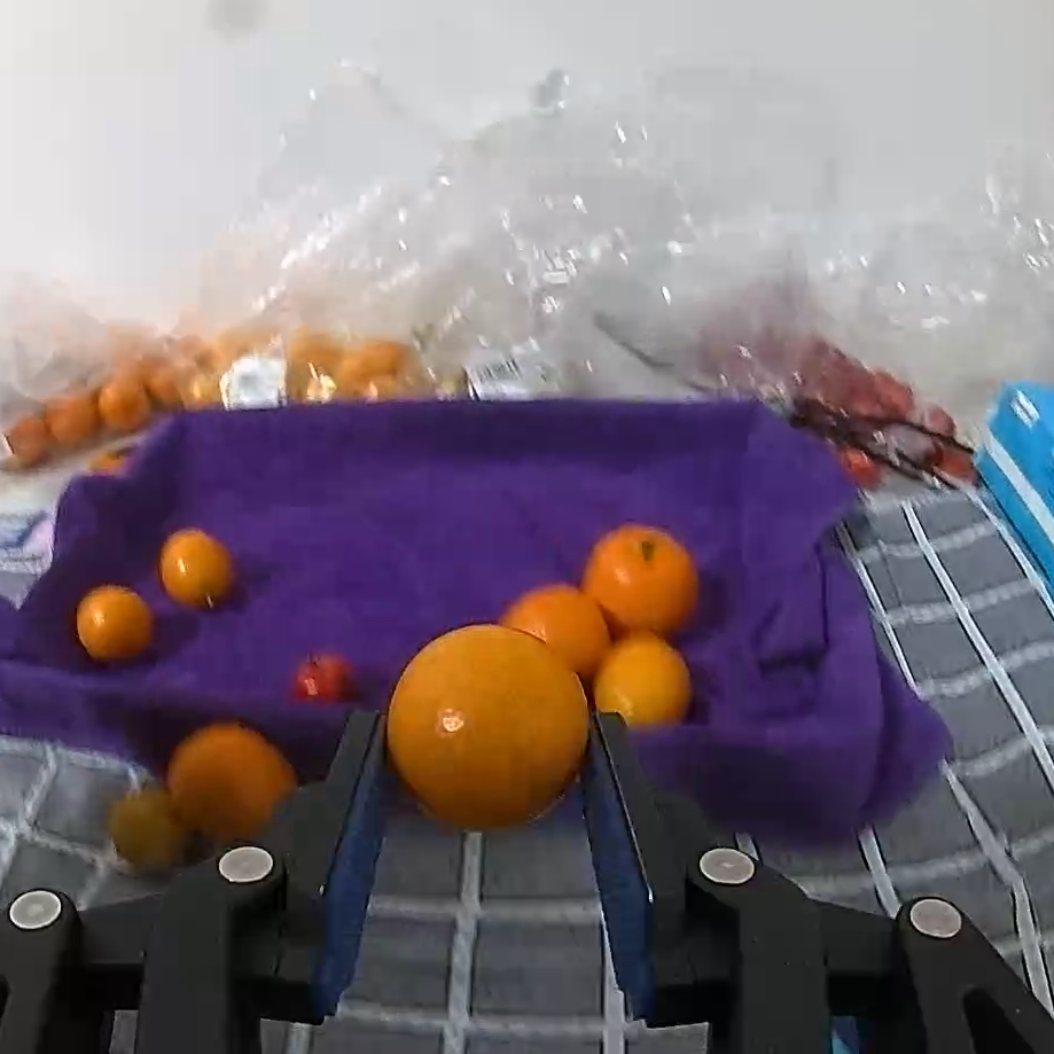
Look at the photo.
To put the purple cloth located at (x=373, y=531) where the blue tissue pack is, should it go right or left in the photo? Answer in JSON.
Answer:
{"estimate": "right"}
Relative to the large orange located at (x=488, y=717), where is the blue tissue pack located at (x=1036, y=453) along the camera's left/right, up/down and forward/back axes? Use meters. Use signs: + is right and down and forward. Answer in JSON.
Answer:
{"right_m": 0.260, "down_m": -0.072, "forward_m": 0.152}
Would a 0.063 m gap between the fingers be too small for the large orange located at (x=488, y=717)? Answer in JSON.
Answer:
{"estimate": false}
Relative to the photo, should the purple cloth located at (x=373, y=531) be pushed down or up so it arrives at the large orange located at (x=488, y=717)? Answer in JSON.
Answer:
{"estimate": "down"}
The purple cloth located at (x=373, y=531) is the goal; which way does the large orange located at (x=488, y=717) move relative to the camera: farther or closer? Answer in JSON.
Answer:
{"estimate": "farther"}
